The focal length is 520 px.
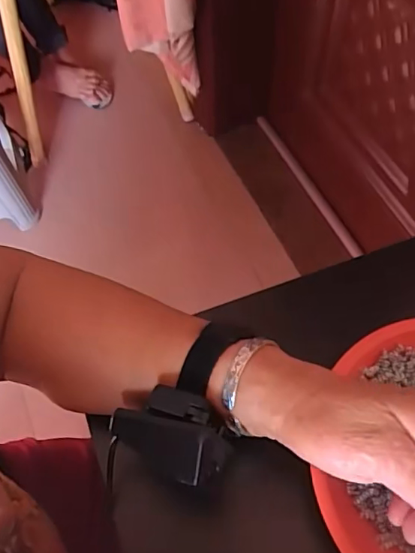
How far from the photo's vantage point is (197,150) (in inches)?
60.53

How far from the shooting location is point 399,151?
105.8 cm

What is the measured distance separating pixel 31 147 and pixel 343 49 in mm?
841

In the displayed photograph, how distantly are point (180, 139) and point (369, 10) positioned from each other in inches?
26.70

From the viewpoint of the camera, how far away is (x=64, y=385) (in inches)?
12.98

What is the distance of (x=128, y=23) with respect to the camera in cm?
123.9

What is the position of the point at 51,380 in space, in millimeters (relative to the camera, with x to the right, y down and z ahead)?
(-99, 67, 336)

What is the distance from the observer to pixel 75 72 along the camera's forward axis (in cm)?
153.5

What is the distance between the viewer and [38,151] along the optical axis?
1462mm

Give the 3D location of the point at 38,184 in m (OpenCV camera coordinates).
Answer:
(-0.453, -0.247, 1.433)

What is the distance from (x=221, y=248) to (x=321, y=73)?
0.518m

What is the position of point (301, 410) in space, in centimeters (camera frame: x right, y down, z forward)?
(4.7, 6.7, 25.4)

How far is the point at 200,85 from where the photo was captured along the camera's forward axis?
4.645ft

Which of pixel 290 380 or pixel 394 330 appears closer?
pixel 290 380

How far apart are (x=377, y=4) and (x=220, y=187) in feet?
2.087

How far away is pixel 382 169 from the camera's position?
1.121 m

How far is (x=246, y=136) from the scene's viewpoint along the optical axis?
156.5 centimetres

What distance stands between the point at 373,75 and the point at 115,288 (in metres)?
0.911

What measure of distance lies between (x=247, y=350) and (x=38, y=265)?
0.167 m
